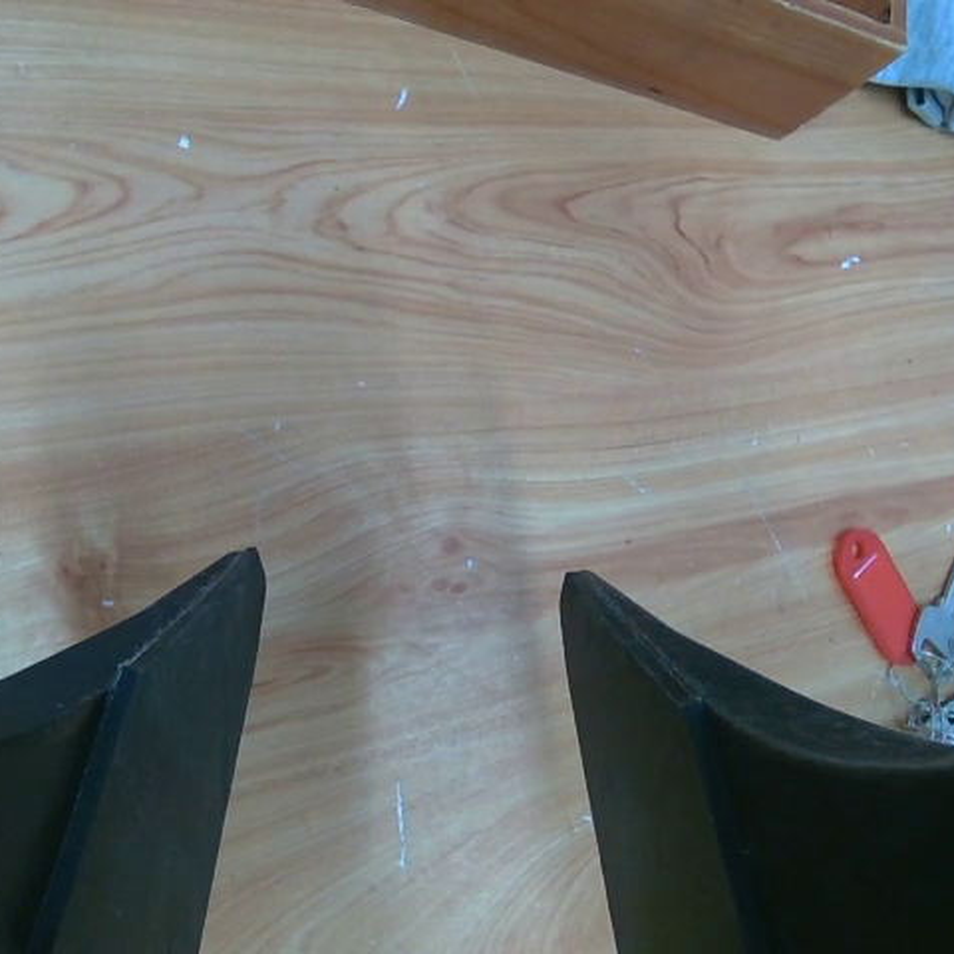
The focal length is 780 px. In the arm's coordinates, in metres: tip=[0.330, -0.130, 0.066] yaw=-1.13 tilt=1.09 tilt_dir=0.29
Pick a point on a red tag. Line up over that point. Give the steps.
Red tag: pixel (869, 577)
Spot straight below the gripper: (349, 593)
Error right in the image: about 0.172 m
Error up in the image: about 0.012 m
Image right, in the arm's axes = (cos(yaw), sin(yaw)) = (cos(-1.13), sin(-1.13)) = (0.427, -0.904)
Image up, in the arm's axes = (-sin(yaw), cos(yaw)) = (0.904, 0.427)
Move = error right * image right + error up * image up = 0.172 * (0.427, -0.904) + 0.012 * (0.904, 0.427) = (0.084, -0.150) m
New position = tip + move = (0.330, -0.130) + (0.084, -0.150) = (0.414, -0.280) m
Distance to move = sqrt(0.084^2 + (-0.150)^2) = 0.172 m
Lined up to begin with (within 0.02 m)? 0.172 >= 0.02, so no
